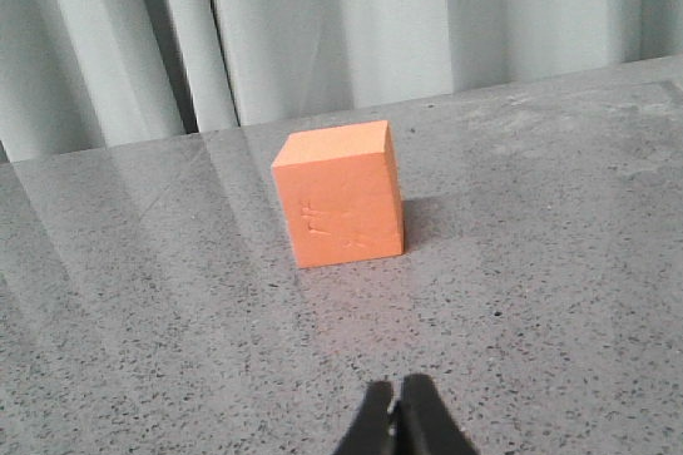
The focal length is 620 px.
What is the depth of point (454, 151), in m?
0.480
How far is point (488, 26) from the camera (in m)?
0.620
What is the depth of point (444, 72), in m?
0.628
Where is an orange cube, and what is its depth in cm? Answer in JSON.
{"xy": [342, 193], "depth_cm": 32.3}
